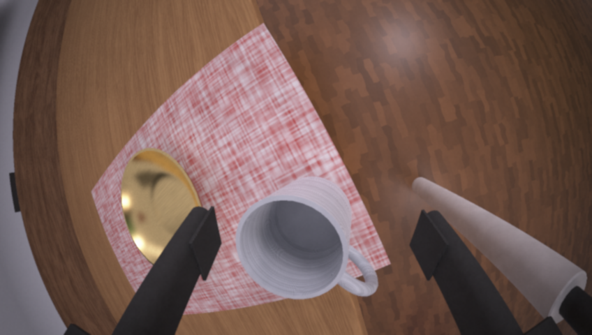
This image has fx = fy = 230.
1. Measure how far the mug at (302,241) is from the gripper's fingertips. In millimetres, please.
103 millimetres
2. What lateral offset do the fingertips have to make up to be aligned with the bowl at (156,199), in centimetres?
Left 19.3 centimetres
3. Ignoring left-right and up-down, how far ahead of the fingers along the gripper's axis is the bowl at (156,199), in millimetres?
121 millimetres
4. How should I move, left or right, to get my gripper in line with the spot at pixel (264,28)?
Left
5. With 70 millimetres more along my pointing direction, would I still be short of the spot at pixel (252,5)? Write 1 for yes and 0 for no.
1
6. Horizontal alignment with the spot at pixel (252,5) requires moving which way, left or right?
Left
